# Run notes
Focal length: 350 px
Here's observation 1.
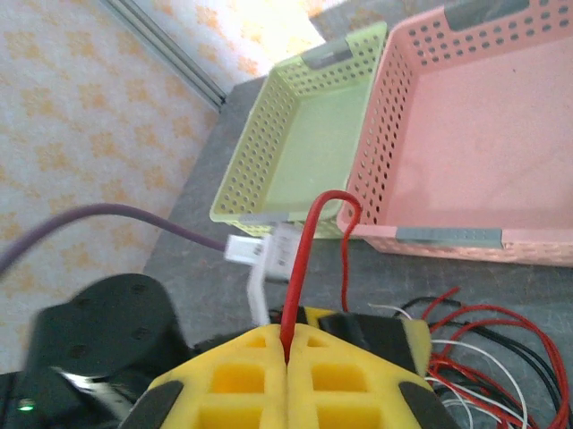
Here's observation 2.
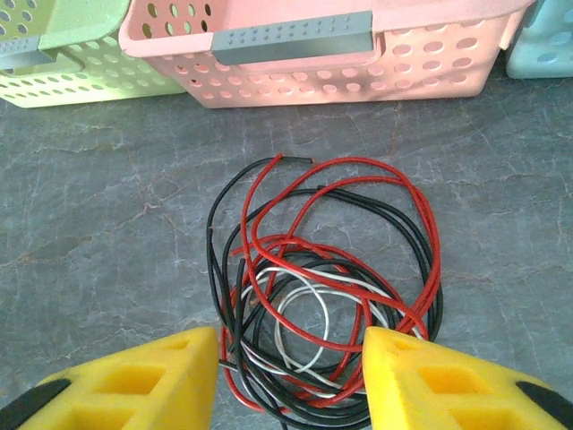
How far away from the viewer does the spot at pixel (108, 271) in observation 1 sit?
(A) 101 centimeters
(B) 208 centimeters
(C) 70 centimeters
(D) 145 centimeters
C
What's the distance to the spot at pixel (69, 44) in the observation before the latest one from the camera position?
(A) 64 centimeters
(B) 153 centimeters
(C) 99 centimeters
A
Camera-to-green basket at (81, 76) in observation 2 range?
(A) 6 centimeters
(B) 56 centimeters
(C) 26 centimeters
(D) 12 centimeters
C
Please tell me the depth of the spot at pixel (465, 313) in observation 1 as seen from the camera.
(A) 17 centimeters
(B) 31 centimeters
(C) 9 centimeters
B
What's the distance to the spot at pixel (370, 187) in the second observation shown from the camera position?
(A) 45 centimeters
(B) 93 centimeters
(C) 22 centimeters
C
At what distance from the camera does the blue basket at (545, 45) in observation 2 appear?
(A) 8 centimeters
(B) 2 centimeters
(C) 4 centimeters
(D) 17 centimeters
D
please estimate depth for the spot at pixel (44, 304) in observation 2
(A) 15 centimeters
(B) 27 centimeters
B
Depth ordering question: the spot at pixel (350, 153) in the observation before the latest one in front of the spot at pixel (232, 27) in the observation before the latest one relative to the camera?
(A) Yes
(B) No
A
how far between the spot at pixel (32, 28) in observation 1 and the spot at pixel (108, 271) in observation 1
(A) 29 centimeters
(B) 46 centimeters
B
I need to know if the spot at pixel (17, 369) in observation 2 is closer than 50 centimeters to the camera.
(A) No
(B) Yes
B
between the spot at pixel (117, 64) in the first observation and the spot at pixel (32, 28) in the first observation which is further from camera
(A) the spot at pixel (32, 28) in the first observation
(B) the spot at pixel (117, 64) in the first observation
B
